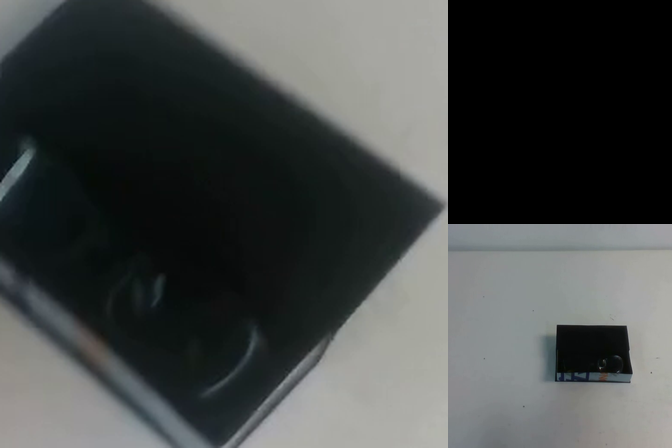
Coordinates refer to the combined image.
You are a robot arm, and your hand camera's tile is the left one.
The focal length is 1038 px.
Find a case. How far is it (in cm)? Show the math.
Pixel: (242, 189)
Opposite edges: (0, 64), (328, 343)
Size in the image = √((328 − 0)² + (343 − 64)²) = 431 px
Real size ≈ 16.4 cm
Distance = focal length × real size ÷ size in the image = 1038 × 16.4 ÷ 431 = 39.5 cm
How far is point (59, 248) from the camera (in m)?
0.37
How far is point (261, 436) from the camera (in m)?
0.39
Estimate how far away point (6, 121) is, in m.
0.39
